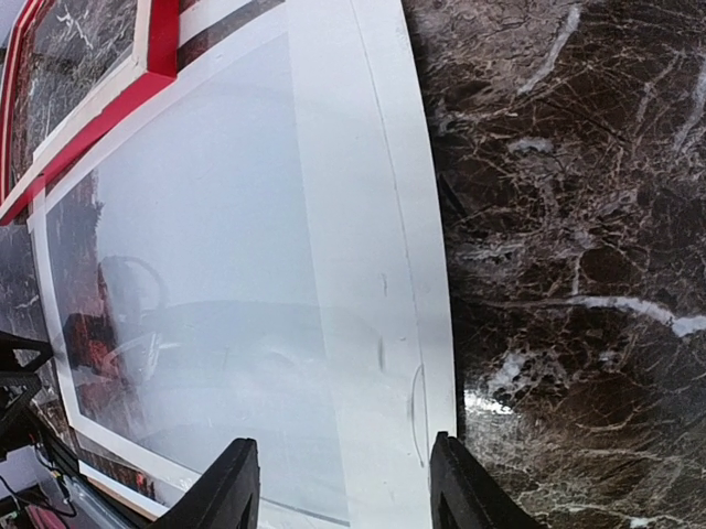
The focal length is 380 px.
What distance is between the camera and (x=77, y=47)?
0.251 m

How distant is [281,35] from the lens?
141 mm

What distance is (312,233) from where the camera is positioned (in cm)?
14.4

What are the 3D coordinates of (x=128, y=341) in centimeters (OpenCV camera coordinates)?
(-14.4, 5.1, 22.2)

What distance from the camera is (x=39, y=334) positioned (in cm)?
34.9

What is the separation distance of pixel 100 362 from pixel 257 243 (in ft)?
0.657

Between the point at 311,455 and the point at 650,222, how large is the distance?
0.163 m

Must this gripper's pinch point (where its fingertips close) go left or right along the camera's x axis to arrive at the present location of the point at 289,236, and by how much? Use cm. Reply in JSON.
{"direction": "left", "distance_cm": 2.2}

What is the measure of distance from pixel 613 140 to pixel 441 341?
90mm

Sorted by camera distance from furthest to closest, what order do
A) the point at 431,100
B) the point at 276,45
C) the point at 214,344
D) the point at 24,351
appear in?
the point at 24,351 → the point at 214,344 → the point at 276,45 → the point at 431,100

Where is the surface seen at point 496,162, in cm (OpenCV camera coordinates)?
(5.1, -3.4, 11.4)

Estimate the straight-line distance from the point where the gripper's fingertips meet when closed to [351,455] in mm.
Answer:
61

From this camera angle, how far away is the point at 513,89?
0.108 metres

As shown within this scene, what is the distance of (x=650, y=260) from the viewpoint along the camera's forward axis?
0.093m

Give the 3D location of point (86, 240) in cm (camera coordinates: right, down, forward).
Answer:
(-19.2, -1.8, 23.8)

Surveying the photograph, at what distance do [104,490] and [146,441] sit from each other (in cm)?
19.7

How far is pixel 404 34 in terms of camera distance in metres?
0.118

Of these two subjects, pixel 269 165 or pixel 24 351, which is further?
pixel 24 351

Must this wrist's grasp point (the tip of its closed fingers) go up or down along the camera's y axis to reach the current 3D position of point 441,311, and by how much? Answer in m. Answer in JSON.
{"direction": "up", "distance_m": 0.036}

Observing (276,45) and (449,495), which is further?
(276,45)

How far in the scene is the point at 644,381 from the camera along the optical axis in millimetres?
96

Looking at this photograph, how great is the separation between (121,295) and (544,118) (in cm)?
24.8

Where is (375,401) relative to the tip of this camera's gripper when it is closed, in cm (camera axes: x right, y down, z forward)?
(1.2, 0.1, 4.5)

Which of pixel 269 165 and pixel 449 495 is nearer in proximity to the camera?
pixel 449 495

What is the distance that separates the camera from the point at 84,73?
24.2cm

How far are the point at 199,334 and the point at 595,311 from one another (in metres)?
0.176

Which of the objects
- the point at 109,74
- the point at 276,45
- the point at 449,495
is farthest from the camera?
the point at 109,74
